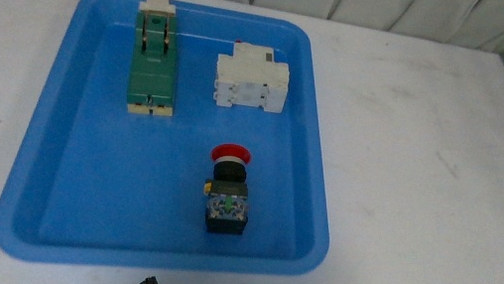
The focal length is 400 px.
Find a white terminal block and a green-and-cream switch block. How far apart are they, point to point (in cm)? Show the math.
White terminal block: pixel (251, 79), depth: about 40.8 cm
Green-and-cream switch block: pixel (153, 61), depth: about 39.9 cm
Difference across the image: about 10.0 cm
Depth difference = 40.8 - 39.9 = 0.9 cm
Total distance = sqrt(difference across the image^2 + depth difference^2) = sqrt(10.0^2 + 0.9^2) = 10.0 cm
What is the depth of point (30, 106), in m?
0.380
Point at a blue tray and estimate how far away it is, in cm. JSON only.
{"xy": [82, 196], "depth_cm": 34.6}
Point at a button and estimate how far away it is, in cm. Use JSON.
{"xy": [228, 190], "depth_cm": 34.3}
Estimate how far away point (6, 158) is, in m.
0.349
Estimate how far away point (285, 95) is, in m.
0.419
